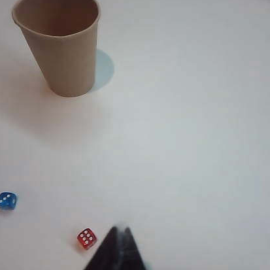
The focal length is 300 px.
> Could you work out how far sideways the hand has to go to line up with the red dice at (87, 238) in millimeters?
41mm left.
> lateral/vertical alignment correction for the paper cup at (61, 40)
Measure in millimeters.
Jog 69mm left and 1mm up.
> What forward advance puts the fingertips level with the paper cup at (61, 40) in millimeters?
185mm.
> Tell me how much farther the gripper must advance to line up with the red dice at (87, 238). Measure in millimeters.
The red dice at (87, 238): 86mm.
